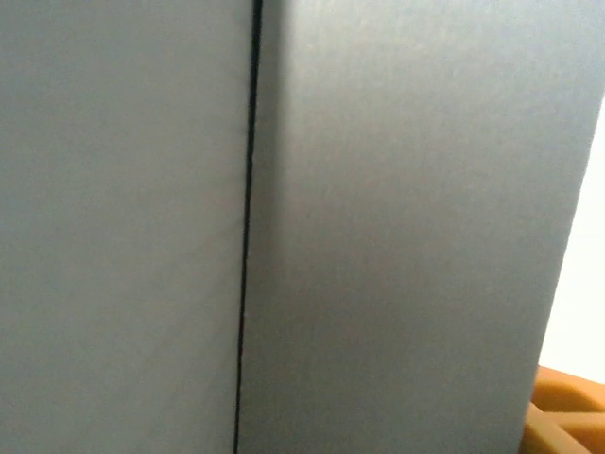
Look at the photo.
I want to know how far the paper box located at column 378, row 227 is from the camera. Approximately 46 mm.
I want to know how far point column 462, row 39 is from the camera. Approximately 40 mm.
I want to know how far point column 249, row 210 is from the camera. Approximately 48 mm.
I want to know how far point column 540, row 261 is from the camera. Approximately 47 mm.
